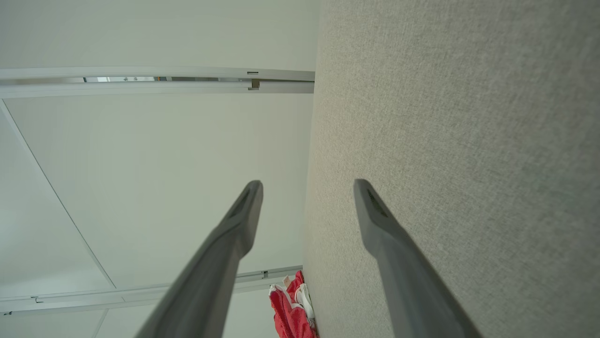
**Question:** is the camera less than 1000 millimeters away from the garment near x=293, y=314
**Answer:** yes

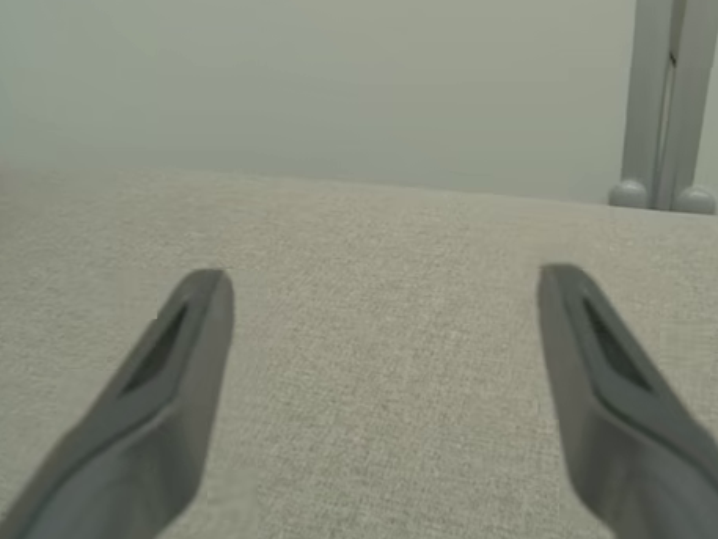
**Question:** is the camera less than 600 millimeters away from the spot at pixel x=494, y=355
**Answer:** yes

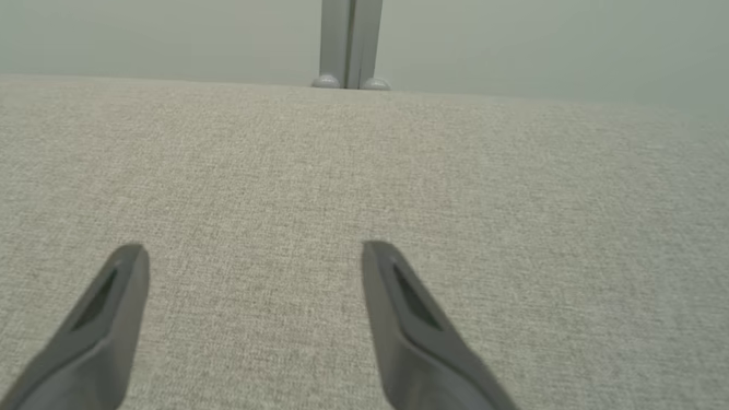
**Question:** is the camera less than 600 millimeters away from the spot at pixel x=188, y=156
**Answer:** yes

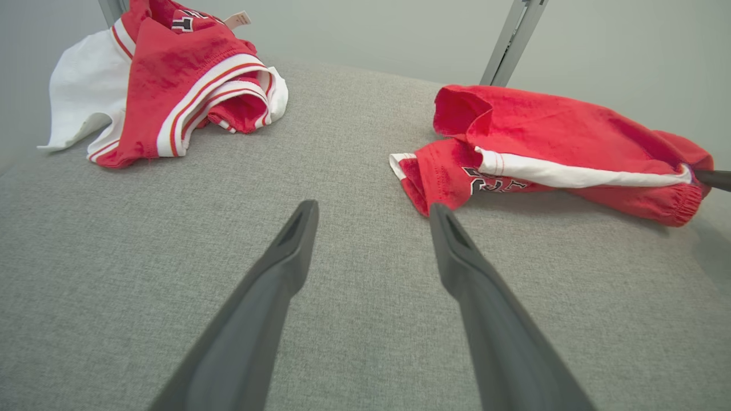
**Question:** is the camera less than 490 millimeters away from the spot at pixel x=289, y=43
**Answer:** no

